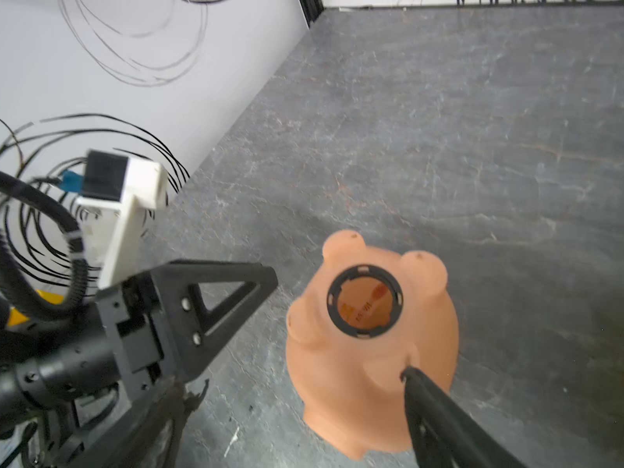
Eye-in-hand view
Between pixel column 98, row 258 and pixel column 421, row 17, the one closer to the camera is pixel column 98, row 258.
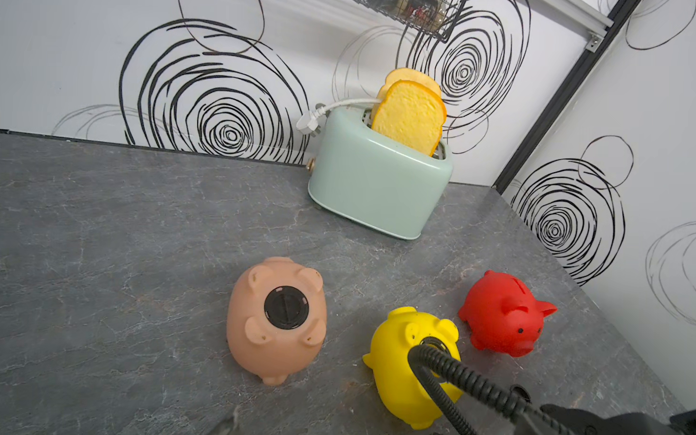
Between pixel column 388, row 0 and pixel column 103, row 392, the one closer to the camera is pixel column 103, row 392.
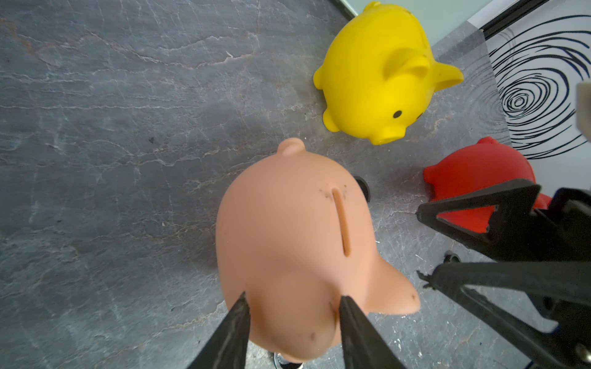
Between pixel column 50, row 25 and pixel column 524, row 65, the one closer to the camera is pixel column 50, row 25.
